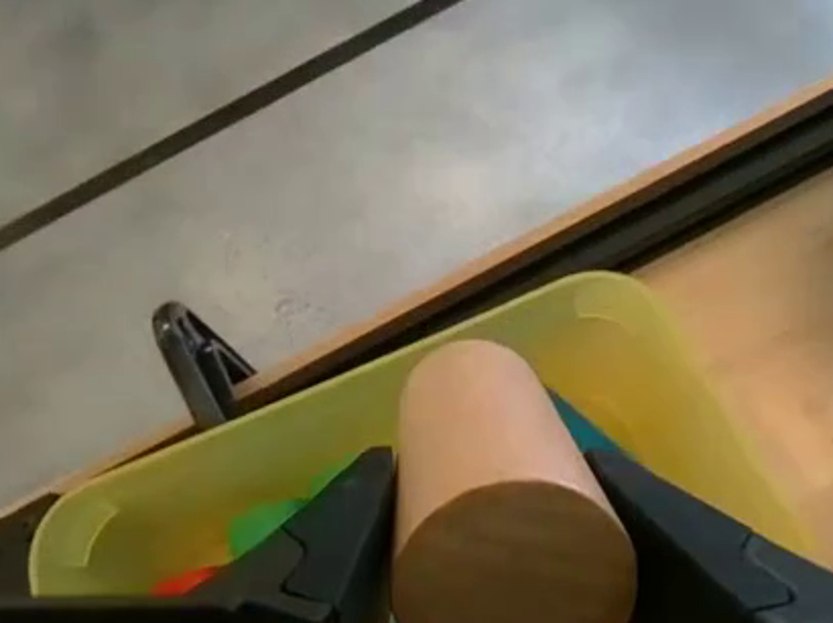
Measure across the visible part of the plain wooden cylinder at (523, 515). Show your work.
Actual size ≈ 2.6 cm
Edges: (397, 515), (616, 515)
Size in the image = 616 - 397 = 219 px
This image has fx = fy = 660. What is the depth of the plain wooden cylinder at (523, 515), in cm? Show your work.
Distance from the camera = focal length × actual size / size in the image = 660 × 2.6 / 219 = 7.8 cm
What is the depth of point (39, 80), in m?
1.777
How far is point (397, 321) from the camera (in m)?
0.247
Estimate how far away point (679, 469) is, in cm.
18.3
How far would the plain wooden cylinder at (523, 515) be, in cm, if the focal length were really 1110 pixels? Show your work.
Distance from the camera = focal length × actual size / size in the image = 1110 × 2.6 / 219 = 13.2 cm
